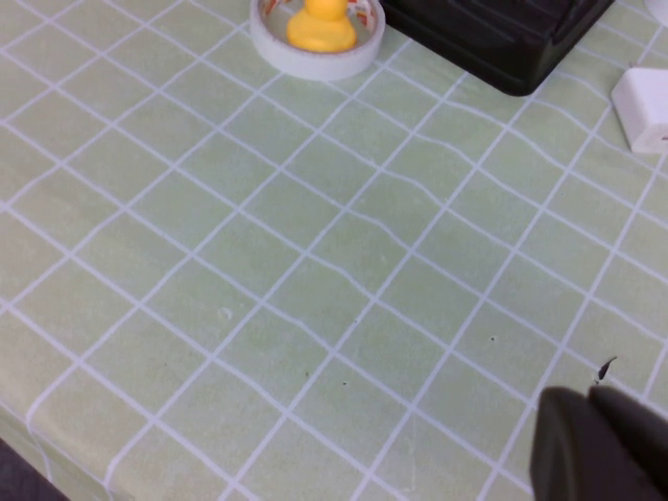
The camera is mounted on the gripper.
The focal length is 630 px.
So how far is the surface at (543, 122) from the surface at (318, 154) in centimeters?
The distance is about 15.7 centimetres.
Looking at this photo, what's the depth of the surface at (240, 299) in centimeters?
Close to 33.0 centimetres.
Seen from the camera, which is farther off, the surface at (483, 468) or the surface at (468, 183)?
The surface at (468, 183) is the farther one.
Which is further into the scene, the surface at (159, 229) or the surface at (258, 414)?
That's the surface at (159, 229).
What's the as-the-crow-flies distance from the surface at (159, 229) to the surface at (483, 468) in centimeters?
About 20.7 centimetres, straight-line.
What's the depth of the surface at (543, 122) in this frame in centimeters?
42.7 centimetres or so.
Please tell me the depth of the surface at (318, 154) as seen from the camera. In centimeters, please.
Maybe 38.8 centimetres.
